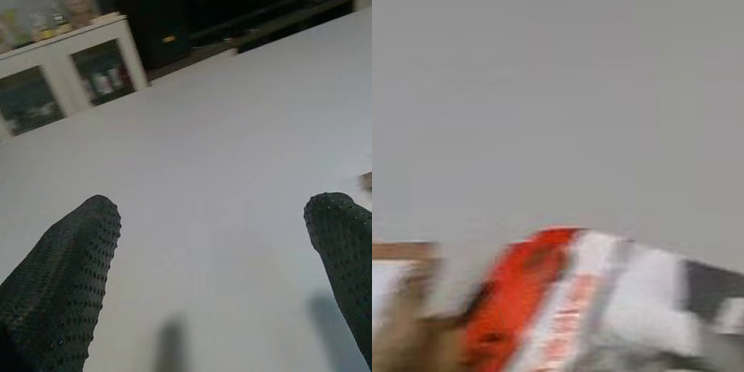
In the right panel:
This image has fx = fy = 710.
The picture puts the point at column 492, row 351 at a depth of 16.4 centimeters.
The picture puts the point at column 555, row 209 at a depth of 21.7 centimeters.
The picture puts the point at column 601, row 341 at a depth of 16.7 centimeters.
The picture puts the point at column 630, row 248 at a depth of 18.4 centimeters.
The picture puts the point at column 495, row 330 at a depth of 16.8 centimeters.
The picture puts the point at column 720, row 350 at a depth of 16.5 centimeters.
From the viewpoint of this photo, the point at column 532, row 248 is 18.7 centimeters away.
